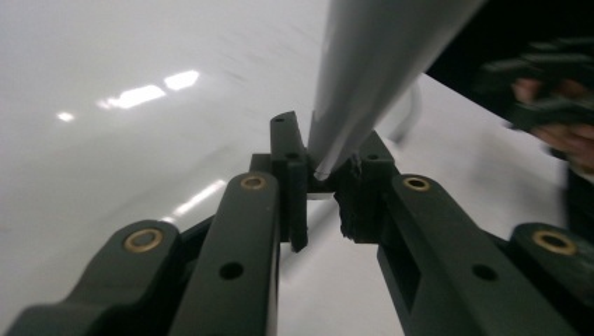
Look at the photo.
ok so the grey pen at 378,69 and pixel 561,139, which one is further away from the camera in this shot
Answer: pixel 561,139
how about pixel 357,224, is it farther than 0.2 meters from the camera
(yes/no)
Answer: No
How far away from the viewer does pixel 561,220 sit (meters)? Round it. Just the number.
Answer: 0.35
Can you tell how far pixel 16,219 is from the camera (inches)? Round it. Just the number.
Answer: 4
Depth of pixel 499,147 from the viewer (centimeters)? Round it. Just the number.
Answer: 42
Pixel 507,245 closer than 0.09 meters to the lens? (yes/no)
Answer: Yes
